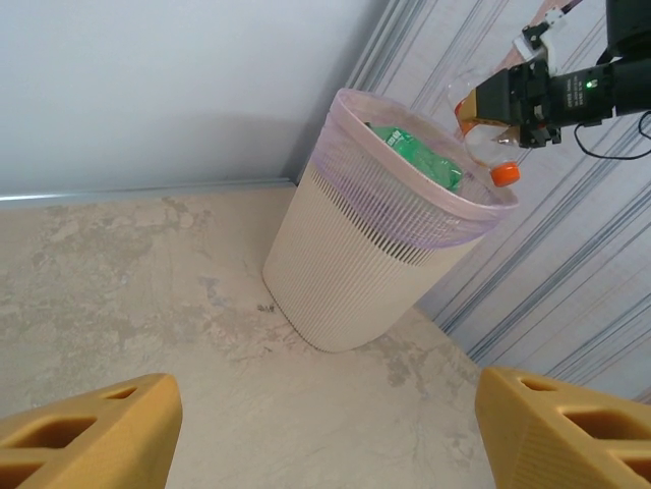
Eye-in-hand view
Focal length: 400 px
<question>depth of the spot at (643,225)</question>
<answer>It's roughly 24.1 in from the lens.</answer>
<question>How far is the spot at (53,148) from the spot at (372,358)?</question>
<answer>I'd say 23.1 in.</answer>
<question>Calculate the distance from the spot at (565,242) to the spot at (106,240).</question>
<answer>Looks like 28.7 in.</answer>
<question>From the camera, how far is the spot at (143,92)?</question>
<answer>24.8 in from the camera.</answer>
